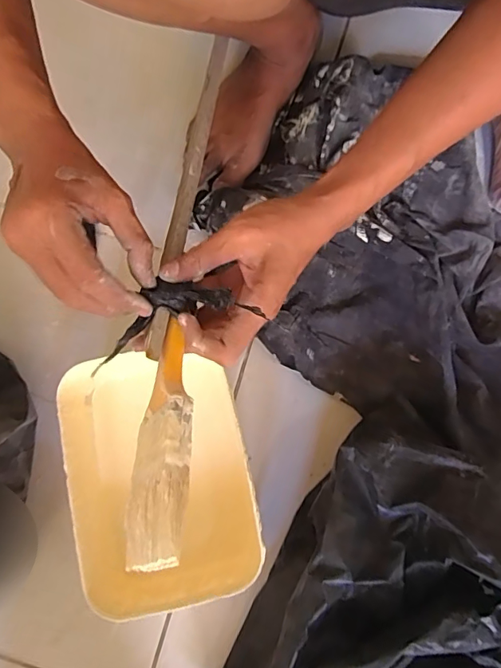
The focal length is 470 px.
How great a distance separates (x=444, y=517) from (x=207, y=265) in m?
0.242

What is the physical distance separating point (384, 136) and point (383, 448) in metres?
0.231

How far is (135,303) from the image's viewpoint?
286mm

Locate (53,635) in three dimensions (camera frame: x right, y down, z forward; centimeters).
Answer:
(-17.4, 26.8, 41.6)

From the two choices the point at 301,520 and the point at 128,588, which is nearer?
the point at 128,588

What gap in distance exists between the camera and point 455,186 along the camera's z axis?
0.429 meters

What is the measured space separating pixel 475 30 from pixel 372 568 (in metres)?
0.374

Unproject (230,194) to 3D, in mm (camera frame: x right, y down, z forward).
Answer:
(-19, -136, 457)

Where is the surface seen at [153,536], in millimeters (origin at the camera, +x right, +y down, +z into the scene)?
(-49, 102, 236)

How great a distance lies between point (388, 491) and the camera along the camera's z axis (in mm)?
363

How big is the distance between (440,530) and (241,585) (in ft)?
0.503

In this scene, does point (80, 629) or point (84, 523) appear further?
point (80, 629)

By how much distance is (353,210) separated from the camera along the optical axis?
12.55 inches

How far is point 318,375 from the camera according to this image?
450 millimetres

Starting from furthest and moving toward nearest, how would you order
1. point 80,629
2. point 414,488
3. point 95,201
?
point 80,629, point 414,488, point 95,201

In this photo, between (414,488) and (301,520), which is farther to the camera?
(301,520)

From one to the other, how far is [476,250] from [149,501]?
1.121 ft

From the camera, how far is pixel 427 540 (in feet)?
1.131

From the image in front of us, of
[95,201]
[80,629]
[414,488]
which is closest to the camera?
[95,201]

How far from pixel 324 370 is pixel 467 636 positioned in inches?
9.03

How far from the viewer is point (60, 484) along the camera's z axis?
44.9 centimetres

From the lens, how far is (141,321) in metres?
0.302

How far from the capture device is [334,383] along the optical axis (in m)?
0.450
